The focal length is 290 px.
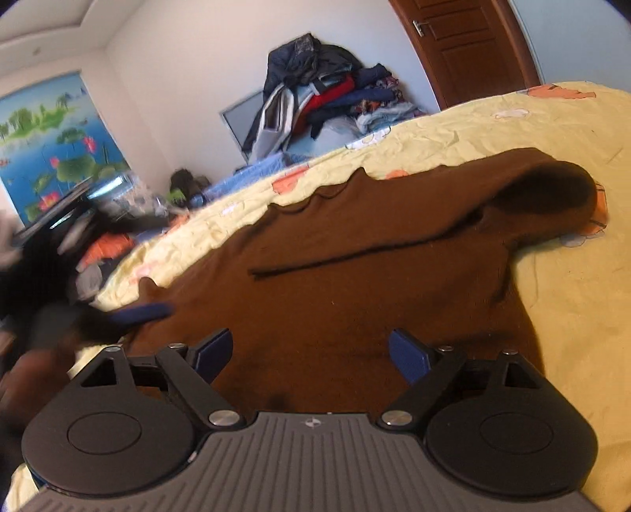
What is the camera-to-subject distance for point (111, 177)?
2119mm

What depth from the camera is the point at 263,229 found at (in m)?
0.398

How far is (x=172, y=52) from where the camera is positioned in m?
1.998

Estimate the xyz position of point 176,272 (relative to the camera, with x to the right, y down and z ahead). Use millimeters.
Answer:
(-223, 14, 447)

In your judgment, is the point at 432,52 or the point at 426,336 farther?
the point at 432,52

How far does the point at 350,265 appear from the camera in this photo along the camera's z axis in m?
0.223

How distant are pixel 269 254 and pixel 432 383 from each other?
261 mm

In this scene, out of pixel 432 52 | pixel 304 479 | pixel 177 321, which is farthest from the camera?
pixel 432 52

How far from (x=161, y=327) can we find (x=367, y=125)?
183.5 centimetres

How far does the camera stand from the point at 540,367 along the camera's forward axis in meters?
0.091

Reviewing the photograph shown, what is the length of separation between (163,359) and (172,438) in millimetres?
39

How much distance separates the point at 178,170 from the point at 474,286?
3.174 m

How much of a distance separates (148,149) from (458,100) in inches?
115.24

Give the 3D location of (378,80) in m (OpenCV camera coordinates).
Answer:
(0.459, -1.278, 1.719)

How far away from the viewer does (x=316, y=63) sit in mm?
1583

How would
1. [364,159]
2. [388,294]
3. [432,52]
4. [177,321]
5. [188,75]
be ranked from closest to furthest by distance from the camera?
[388,294] < [177,321] < [364,159] < [432,52] < [188,75]

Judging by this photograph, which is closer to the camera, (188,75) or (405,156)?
(405,156)

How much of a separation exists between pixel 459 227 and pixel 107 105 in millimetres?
3266

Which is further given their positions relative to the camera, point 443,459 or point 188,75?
point 188,75

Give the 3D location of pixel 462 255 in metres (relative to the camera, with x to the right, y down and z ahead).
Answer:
(0.092, -0.005, 0.164)

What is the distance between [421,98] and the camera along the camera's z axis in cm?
189.4

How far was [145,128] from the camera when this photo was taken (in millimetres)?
2516

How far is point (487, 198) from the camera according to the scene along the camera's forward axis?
172 mm
